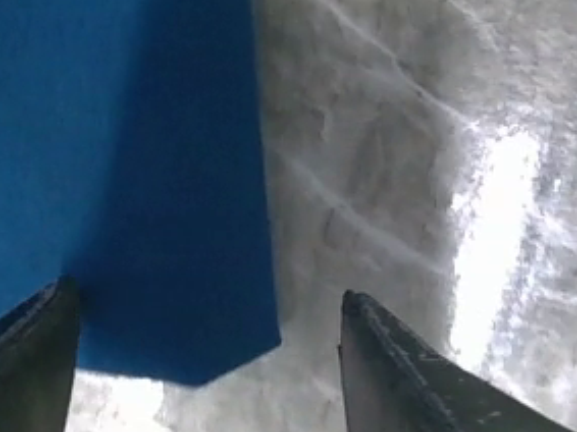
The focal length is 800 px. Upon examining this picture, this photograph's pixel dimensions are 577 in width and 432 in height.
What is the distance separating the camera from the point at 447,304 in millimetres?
171

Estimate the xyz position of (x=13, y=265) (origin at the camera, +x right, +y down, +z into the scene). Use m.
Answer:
(-0.060, 0.011, 0.171)

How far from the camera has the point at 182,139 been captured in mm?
164

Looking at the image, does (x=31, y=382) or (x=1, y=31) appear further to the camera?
(x=1, y=31)

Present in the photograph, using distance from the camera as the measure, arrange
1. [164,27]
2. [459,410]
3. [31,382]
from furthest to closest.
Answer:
[164,27] > [31,382] > [459,410]

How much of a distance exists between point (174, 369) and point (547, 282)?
8.3 cm

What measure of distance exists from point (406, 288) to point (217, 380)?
0.156 ft

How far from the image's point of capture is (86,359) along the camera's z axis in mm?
178

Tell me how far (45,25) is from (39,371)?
0.074m

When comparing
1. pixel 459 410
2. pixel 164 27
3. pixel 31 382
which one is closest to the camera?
pixel 459 410

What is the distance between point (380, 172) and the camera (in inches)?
6.50

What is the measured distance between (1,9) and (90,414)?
0.307 ft

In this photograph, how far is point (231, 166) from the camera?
16.5 cm

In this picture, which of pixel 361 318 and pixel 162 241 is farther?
pixel 162 241

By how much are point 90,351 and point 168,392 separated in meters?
0.020

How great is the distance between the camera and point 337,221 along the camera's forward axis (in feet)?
0.553

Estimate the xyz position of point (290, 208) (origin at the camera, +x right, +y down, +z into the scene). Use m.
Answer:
(0.000, -0.001, 0.169)

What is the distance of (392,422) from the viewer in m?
0.101

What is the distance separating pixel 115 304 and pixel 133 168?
3.1 cm

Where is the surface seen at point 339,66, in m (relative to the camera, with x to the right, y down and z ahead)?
(0.010, -0.030, 0.160)

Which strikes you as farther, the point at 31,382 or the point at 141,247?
the point at 141,247

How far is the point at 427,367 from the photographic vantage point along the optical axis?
10.5cm

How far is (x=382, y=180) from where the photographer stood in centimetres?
16.6
